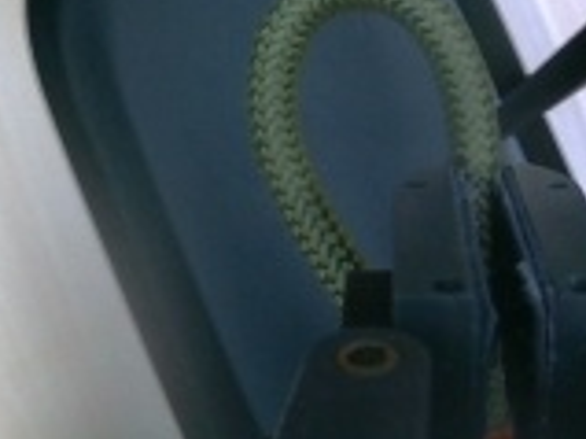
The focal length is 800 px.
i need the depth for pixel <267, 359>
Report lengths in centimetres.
30.0cm or so.
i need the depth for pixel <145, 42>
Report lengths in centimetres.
30.5cm or so.
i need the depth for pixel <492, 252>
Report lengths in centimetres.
9.5cm or so.
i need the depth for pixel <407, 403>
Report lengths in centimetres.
6.4cm or so.
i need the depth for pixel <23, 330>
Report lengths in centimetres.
30.8cm or so.
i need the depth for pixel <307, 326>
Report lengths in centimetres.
29.9cm or so.
